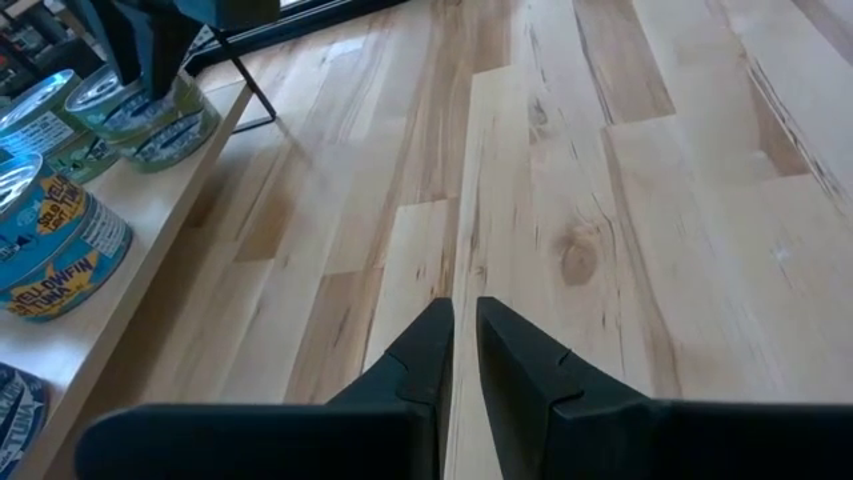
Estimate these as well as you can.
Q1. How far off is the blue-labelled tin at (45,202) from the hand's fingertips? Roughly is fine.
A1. I estimate 26 cm.

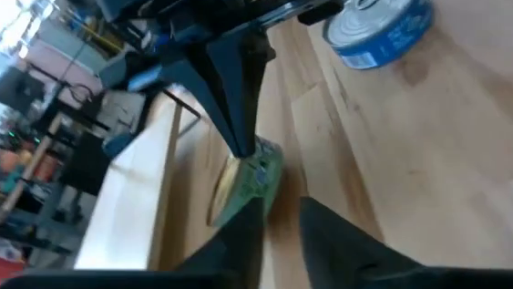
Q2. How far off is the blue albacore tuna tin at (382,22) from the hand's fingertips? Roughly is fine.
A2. I estimate 19 cm.

